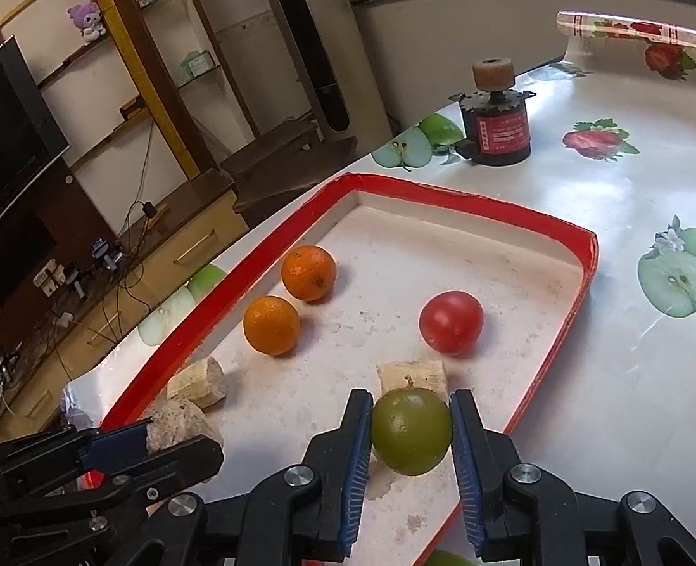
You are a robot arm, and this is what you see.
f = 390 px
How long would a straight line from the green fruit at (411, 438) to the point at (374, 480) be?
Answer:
The Euclidean distance from the green fruit at (411, 438) to the point at (374, 480) measures 81 mm.
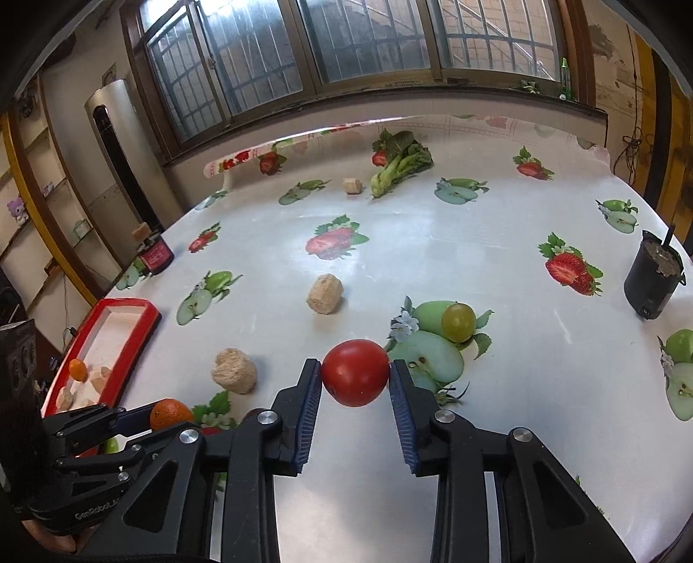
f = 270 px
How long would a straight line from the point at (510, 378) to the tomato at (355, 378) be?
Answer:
The Euclidean distance from the point at (510, 378) to the tomato at (355, 378) measures 115 mm.
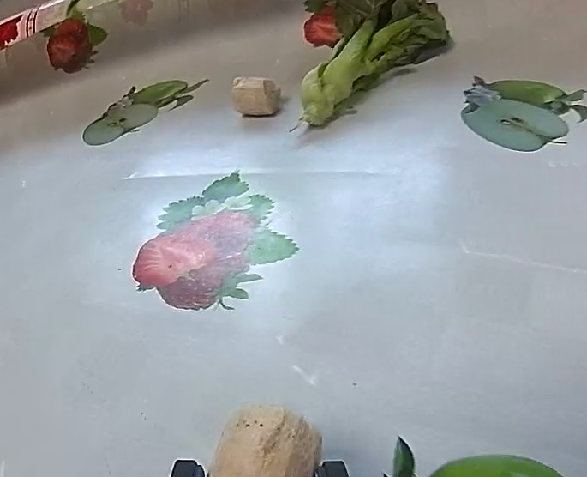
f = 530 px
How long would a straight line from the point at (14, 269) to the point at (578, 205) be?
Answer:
The Euclidean distance from the point at (14, 269) to the point at (578, 205) measures 281 mm.
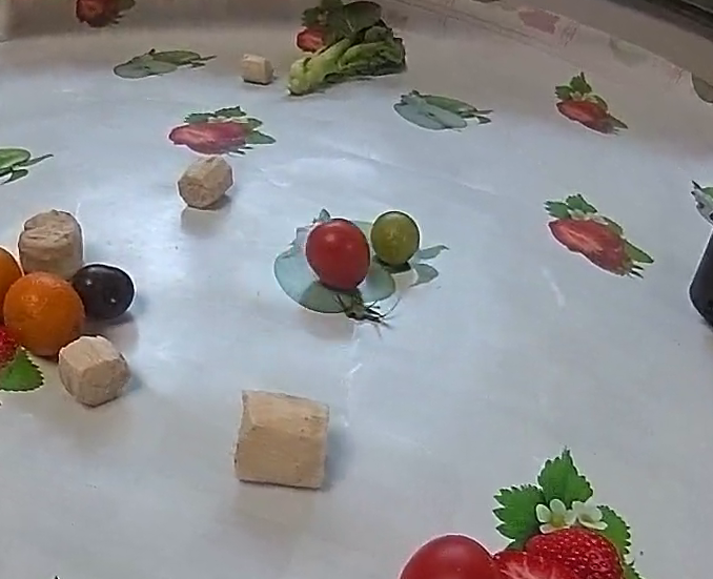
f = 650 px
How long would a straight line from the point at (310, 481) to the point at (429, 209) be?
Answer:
The Euclidean distance from the point at (310, 481) to the point at (429, 209) measures 220 mm.
